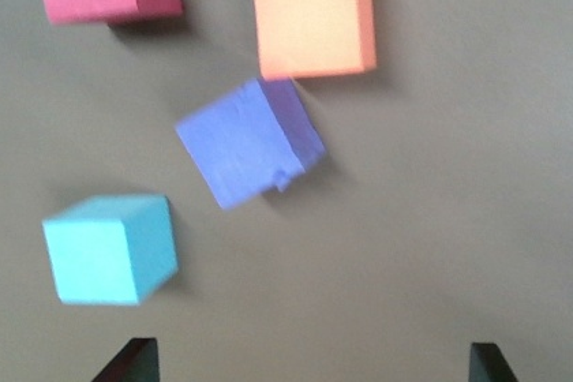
Operator: Tearing strips off a print of this image starting at its bottom, which of the orange block at column 314, row 14 or the purple block at column 251, row 142 is torn away first?
A) the orange block
B) the purple block
Robot: B) the purple block
Operator: Treated as a south-up map, would the purple block at column 251, row 142 lie to the south of the orange block at column 314, row 14?
A) no
B) yes
Robot: A) no
